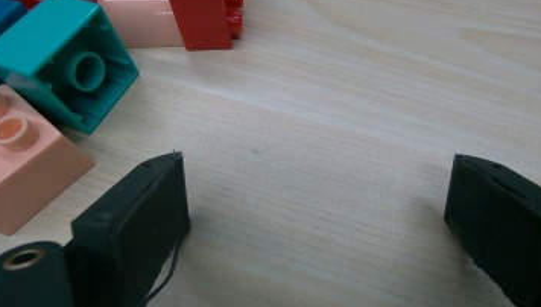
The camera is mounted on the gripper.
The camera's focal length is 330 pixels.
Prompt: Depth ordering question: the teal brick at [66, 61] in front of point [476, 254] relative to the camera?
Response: Nope.

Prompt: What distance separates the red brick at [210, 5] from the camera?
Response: About 12.0 centimetres.

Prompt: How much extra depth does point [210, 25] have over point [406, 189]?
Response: About 2.2 centimetres.

